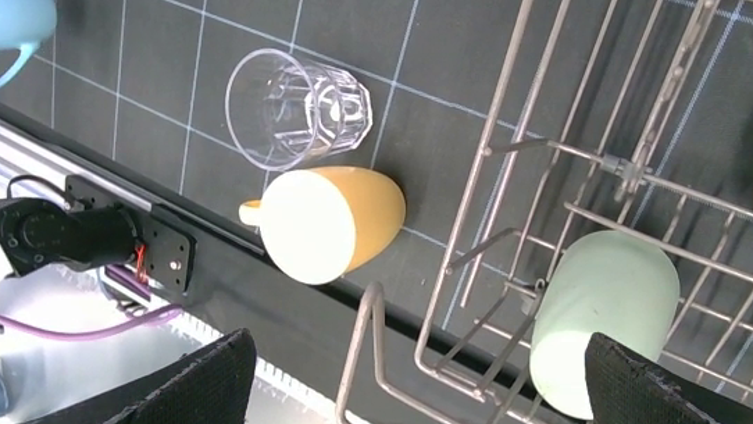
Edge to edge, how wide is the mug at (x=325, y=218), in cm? 10.6 centimetres
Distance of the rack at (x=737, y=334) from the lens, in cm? 37.4 centimetres
